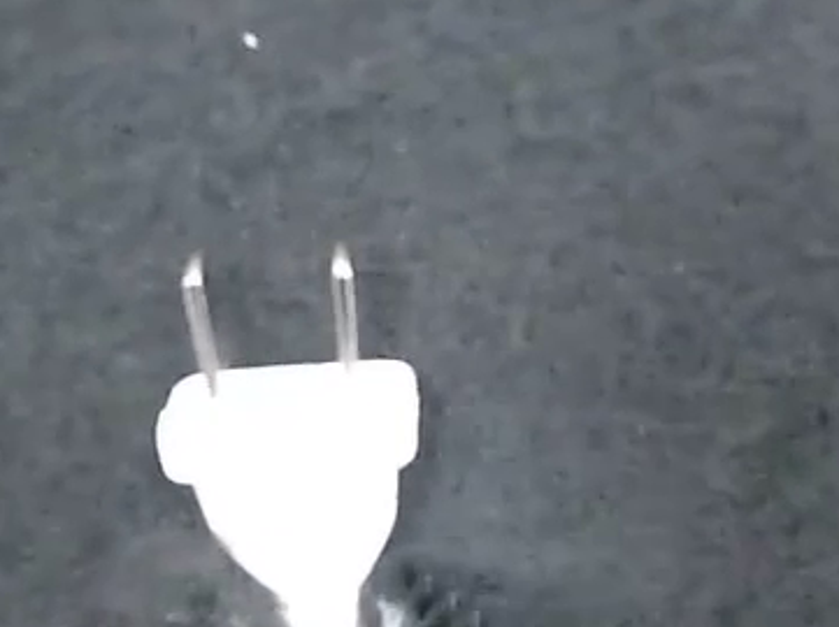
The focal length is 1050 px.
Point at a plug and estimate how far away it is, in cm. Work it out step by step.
Position in the image: (291, 449)
Opposite edges: (156, 447), (399, 490)
Apparent size = √((399 − 156)² + (490 − 447)²) = 247 px
Physical size ≈ 2.5 cm
Depth = focal length × physical size / apparent size = 1050 × 2.5 / 247 = 10.6 cm
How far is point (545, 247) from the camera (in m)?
0.100
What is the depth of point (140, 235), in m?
0.098
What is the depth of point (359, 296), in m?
0.101
